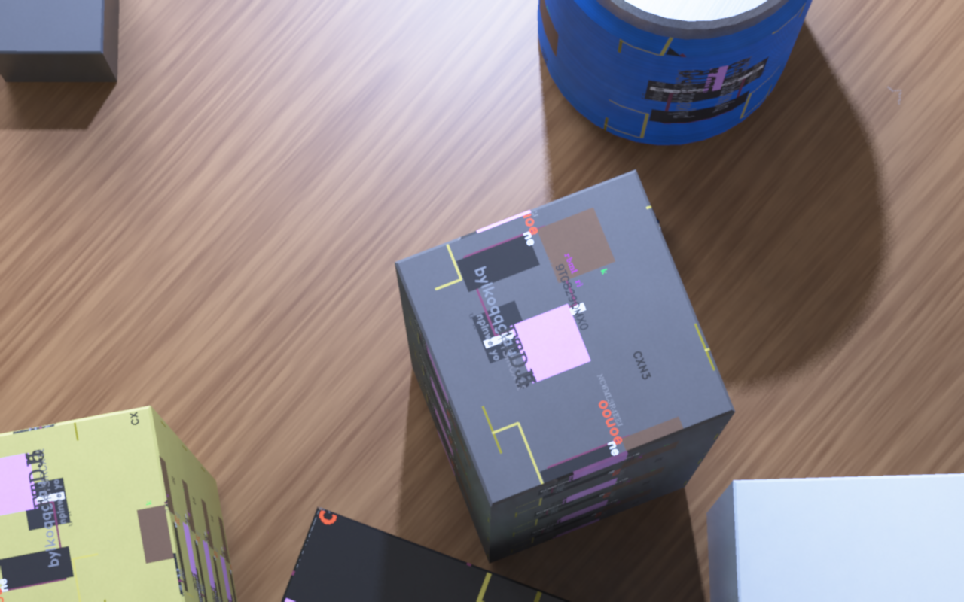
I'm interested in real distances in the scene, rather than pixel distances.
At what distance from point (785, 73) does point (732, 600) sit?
0.202 metres

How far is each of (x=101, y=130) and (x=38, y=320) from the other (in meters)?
0.068

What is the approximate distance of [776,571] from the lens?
31.96 inches

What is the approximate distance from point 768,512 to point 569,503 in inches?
2.31

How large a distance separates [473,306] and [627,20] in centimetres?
12.0

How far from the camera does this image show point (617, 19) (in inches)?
32.13

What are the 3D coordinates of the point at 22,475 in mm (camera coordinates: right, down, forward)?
(-121, 46, 732)

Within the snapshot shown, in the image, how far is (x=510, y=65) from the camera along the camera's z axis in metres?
0.941

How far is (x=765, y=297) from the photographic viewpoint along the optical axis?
3.043 ft

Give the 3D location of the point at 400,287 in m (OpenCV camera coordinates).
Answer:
(-0.023, -0.004, 0.766)

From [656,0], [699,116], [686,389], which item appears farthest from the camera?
[699,116]

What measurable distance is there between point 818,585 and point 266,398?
0.684ft

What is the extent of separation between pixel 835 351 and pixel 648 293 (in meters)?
0.202

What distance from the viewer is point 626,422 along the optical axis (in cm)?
73.1

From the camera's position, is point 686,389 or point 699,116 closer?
point 686,389

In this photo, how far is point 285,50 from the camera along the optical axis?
0.942 meters

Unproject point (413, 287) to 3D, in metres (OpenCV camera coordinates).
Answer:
(-0.018, -0.004, 0.738)

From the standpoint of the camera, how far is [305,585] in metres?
0.834

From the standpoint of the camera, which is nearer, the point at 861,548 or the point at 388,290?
the point at 861,548

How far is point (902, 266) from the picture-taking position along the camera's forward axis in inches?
36.59

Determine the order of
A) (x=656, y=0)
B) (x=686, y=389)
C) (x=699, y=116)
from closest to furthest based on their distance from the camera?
(x=686, y=389) → (x=656, y=0) → (x=699, y=116)

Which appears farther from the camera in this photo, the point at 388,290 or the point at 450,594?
the point at 388,290

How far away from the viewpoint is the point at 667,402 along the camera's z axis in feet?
2.402
